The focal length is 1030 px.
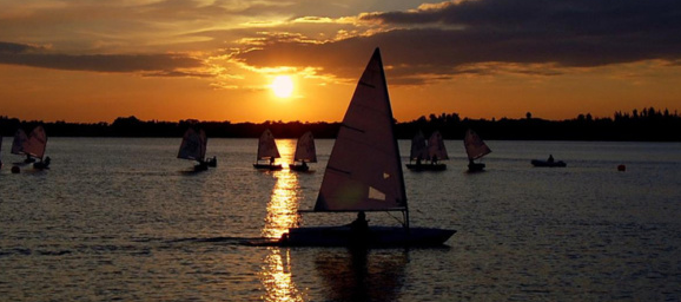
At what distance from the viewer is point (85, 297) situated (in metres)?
39.9

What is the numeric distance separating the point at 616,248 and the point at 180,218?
31303mm

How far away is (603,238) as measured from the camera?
214 feet

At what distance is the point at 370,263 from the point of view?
50.9m

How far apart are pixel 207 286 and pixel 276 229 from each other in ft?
83.5

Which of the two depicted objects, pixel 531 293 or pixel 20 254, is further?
pixel 20 254

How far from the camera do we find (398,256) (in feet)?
176

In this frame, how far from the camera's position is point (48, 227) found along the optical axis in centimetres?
6727

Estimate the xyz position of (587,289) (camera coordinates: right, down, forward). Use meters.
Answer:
(10.50, 5.88, 44.35)

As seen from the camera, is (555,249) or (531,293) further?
(555,249)

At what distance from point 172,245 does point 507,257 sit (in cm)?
1848

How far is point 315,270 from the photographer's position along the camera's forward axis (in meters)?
48.5

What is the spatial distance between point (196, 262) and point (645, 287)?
21.1m

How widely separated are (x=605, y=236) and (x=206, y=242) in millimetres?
25768

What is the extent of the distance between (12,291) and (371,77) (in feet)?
67.6

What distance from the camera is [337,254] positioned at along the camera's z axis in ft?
179

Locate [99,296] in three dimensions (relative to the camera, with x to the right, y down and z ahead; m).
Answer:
(-9.45, 5.70, 40.27)

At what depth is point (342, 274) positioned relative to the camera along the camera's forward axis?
4760 cm

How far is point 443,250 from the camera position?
57.0m

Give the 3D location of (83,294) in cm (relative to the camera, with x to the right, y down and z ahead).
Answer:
(-1020, 567, 4066)
